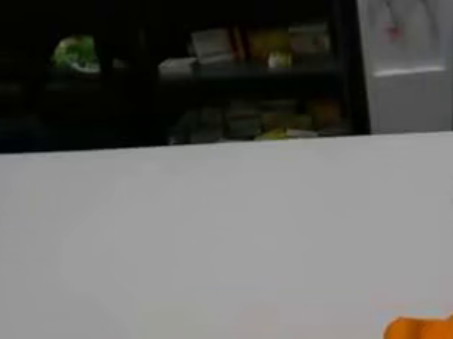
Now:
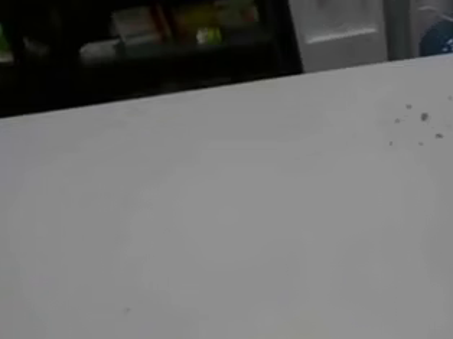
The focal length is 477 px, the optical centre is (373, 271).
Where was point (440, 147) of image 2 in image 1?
out of view
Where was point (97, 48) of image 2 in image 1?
[175, 64]
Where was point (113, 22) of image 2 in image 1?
[191, 41]
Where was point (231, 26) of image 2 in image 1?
[302, 53]
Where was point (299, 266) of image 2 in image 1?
out of view
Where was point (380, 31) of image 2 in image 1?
[448, 69]
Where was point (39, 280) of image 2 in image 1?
[102, 336]
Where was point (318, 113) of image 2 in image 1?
[387, 182]
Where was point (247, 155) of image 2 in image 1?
[313, 221]
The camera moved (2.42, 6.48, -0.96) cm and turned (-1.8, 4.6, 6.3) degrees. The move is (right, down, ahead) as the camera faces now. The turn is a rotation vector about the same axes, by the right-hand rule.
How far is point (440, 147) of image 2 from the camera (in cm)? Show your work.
Same point in image 1: out of view, so can't triangulate
Depth ~ 47.1 cm
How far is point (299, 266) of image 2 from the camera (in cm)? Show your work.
Same point in image 1: out of view, so can't triangulate
Depth ~ 38.4 cm
